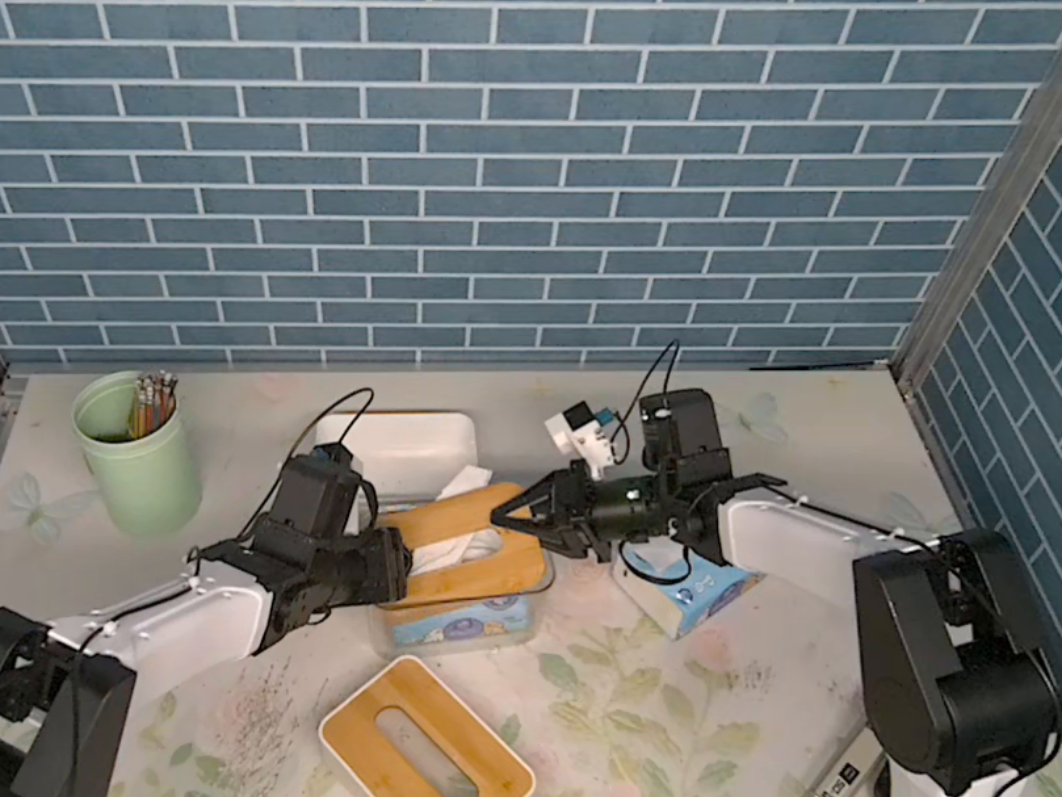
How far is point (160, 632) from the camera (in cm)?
56.8
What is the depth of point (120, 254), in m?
1.13
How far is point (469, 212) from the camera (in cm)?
108.1
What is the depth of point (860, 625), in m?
0.58
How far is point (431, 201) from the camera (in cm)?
108.2
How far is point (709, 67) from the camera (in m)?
0.96
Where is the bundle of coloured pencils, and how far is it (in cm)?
(154, 394), 95.8 cm
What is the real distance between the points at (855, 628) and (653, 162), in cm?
62.0
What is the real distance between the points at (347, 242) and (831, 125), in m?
0.53
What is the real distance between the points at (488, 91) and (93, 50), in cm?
39.0
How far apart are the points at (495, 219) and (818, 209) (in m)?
0.36
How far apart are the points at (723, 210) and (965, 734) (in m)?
0.70
